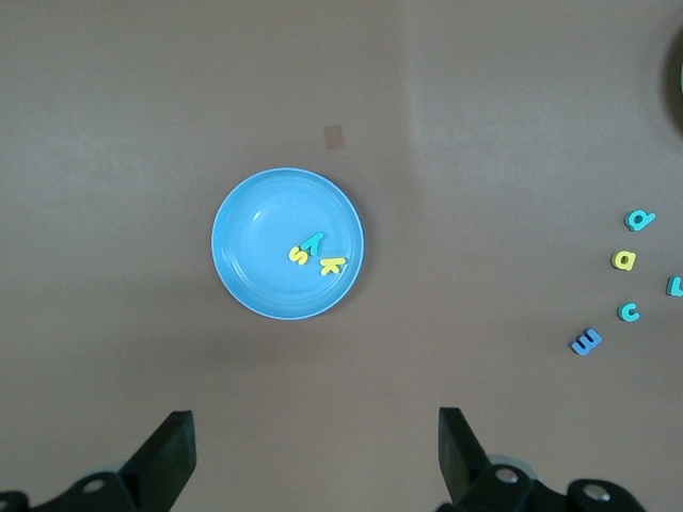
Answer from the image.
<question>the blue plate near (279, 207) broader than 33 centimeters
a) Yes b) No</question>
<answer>b) No</answer>
